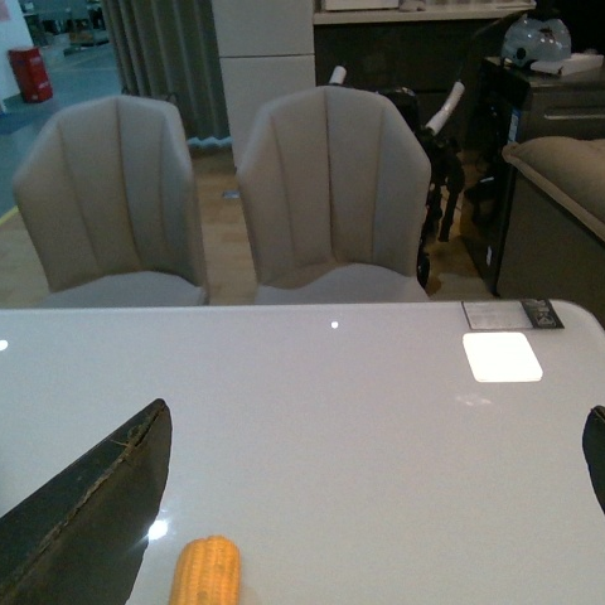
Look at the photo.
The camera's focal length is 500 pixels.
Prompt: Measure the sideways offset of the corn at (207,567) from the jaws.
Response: Left by 4.1 inches

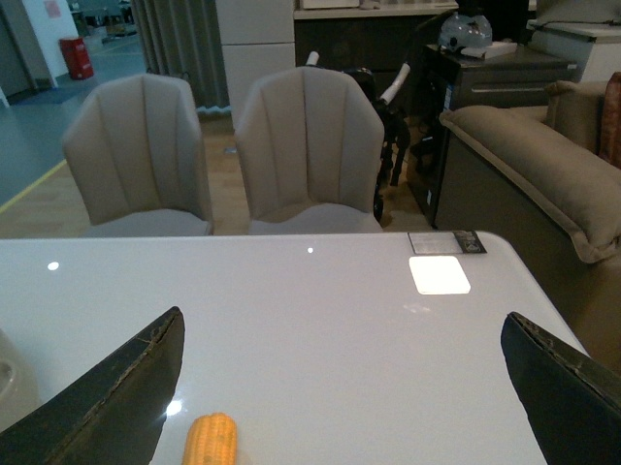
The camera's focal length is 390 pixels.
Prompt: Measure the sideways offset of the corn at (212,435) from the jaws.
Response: Left by 4.1 inches

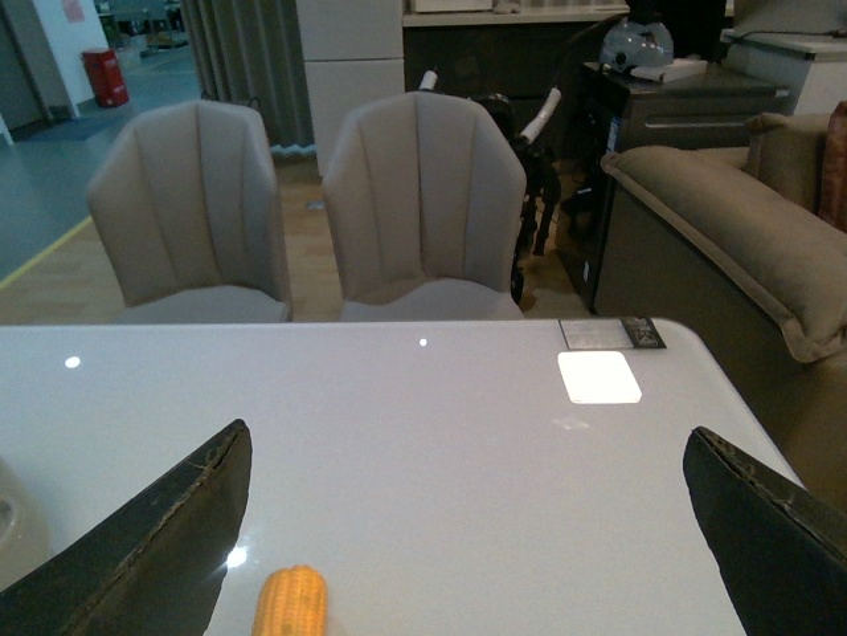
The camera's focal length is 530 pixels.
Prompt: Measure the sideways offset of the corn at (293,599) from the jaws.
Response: Left by 4.0 inches

